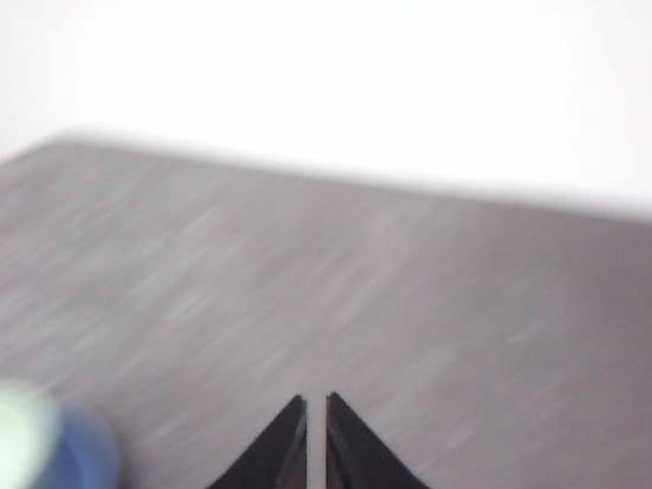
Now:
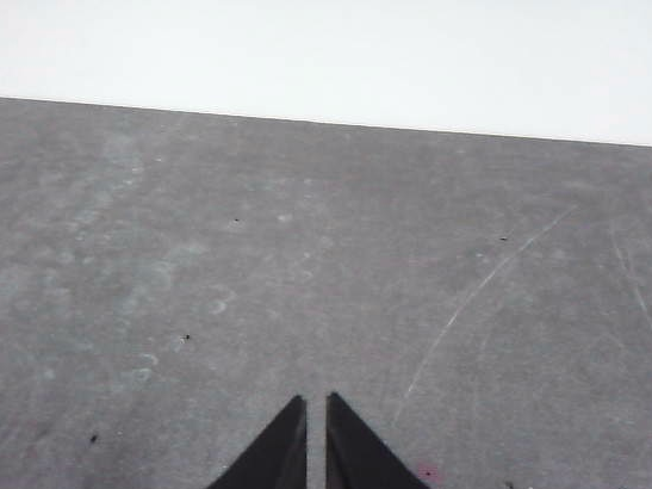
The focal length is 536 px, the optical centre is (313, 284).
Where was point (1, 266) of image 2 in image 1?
[291, 352]
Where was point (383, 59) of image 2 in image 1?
out of view
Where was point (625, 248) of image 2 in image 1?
out of view
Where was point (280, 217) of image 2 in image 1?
[527, 326]
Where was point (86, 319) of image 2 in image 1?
hidden
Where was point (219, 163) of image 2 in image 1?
[466, 252]
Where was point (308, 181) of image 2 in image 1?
[556, 281]
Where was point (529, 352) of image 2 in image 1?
out of view
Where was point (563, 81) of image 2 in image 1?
out of view
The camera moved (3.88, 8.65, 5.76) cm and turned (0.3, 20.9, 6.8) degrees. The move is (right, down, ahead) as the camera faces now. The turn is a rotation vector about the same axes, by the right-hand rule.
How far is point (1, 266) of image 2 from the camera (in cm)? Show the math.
Same point in image 1: (291, 352)
Lens distortion: small
Corrected for the turn = (291, 352) rotated by (-0.3, -20.9, -6.8) degrees = (93, 375)
Disparity in y = 375 - 266 = 109 px
Pixels from centre = 375 - 284 = 91 px
Depth = (focal length * move down - pixels from centre * move ahead) / disparity = (536 * 8.65 - 91 * 5.76) / 109 = (4636.4 - 524.16) / 109 = 4112.24 / 109 = 37.7 cm
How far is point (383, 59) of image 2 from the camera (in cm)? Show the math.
Same point in image 1: out of view, so can't triangulate
Depth by eye: about 64.5 cm
